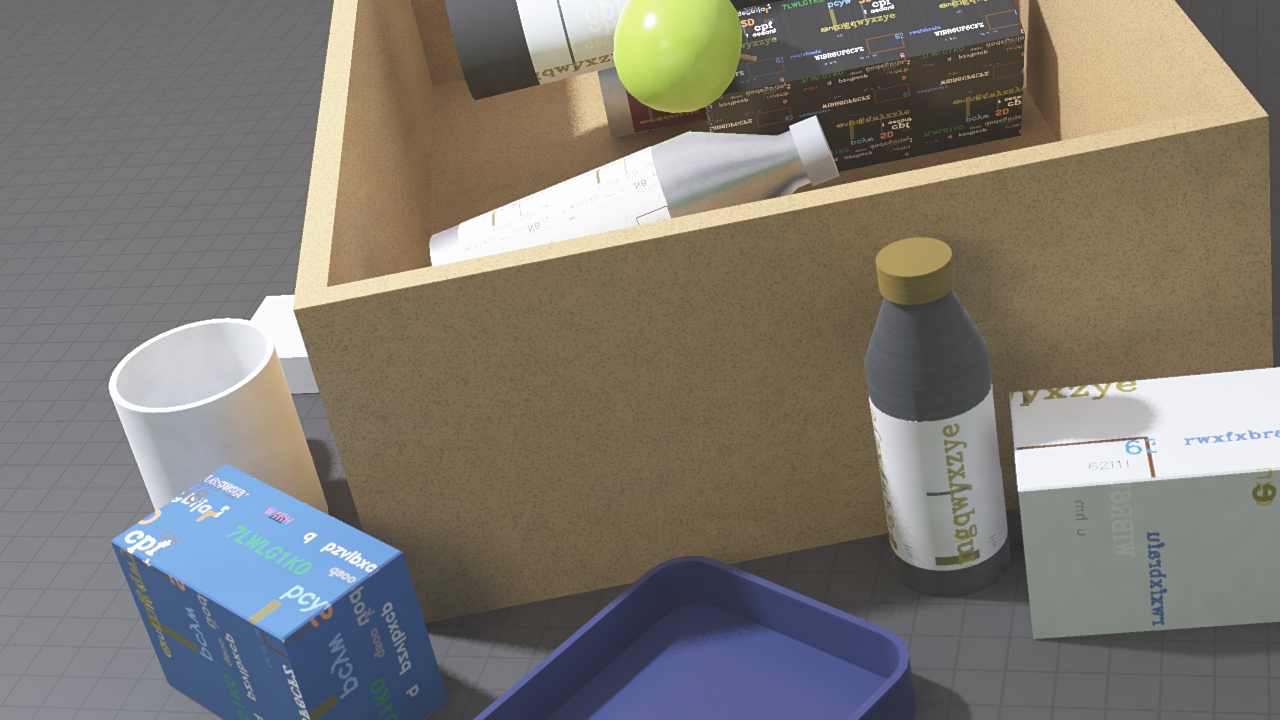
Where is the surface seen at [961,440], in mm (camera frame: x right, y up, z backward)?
(130, -33, -818)

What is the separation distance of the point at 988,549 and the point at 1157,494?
0.092 metres

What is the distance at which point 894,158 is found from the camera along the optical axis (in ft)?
3.908

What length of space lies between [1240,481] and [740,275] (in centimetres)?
21.2

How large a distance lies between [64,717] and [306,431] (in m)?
0.219

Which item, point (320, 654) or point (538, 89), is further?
point (538, 89)

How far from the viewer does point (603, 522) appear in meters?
0.889

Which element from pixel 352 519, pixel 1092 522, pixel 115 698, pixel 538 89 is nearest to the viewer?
pixel 1092 522

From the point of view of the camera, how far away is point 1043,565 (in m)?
0.807

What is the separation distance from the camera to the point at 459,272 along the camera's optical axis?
823 mm

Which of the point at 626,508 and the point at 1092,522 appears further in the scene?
the point at 626,508

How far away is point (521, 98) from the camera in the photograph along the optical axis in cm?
136.4

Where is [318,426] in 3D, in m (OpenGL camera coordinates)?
(-0.169, -0.035, -1.067)

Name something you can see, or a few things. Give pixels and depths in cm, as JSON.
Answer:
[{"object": "mug", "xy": [219, 423], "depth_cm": 92.1}, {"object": "box", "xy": [878, 75], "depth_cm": 112.9}]

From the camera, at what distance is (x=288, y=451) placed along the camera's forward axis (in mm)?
954

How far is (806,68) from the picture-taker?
1.125 meters

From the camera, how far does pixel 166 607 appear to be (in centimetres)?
85.7

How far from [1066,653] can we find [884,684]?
86 mm
